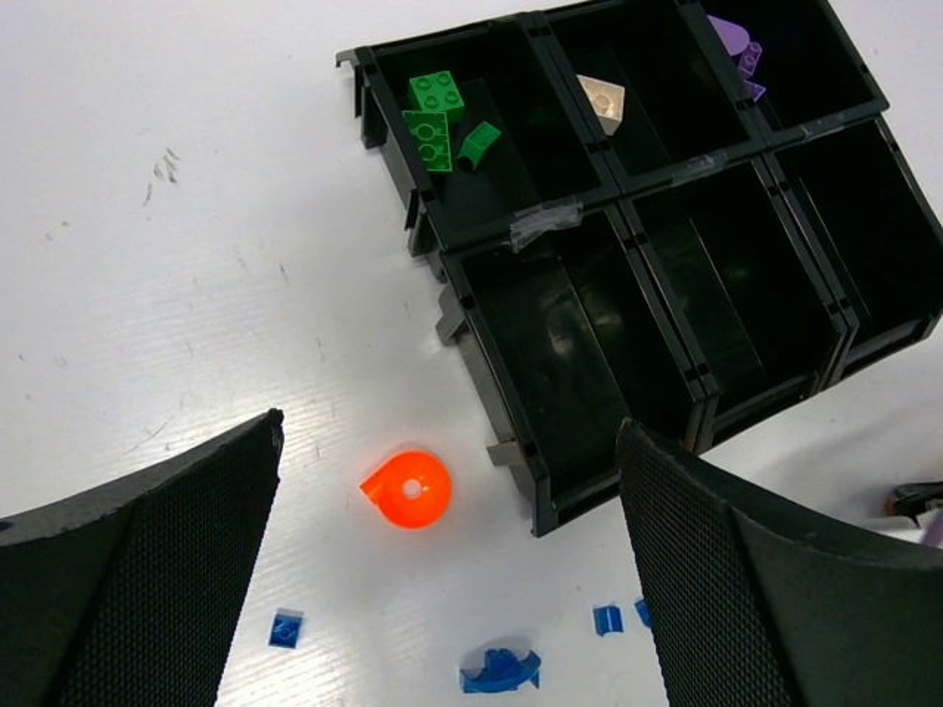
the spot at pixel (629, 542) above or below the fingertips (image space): Below
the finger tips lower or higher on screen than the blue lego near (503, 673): Higher
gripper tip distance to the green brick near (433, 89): 34.1 cm
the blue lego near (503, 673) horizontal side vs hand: Right
